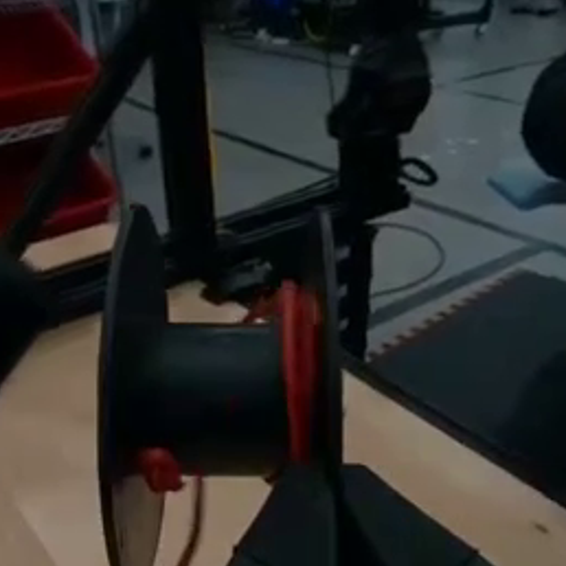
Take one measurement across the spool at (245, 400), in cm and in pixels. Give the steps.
Real size ≈ 4.0 cm
Edges: (99, 400), (341, 400)
Size in the image = 341 - 99 = 242 px
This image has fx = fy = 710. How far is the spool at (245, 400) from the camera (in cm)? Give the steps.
Depth = focal length * real size / size in the image = 710 * 4.0 / 242 = 11.7 cm
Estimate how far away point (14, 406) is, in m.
0.510
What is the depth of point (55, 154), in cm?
55.2
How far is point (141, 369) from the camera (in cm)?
12.3
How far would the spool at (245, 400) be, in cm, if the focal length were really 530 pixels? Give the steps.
Depth = focal length * real size / size in the image = 530 * 4.0 / 242 = 8.8 cm
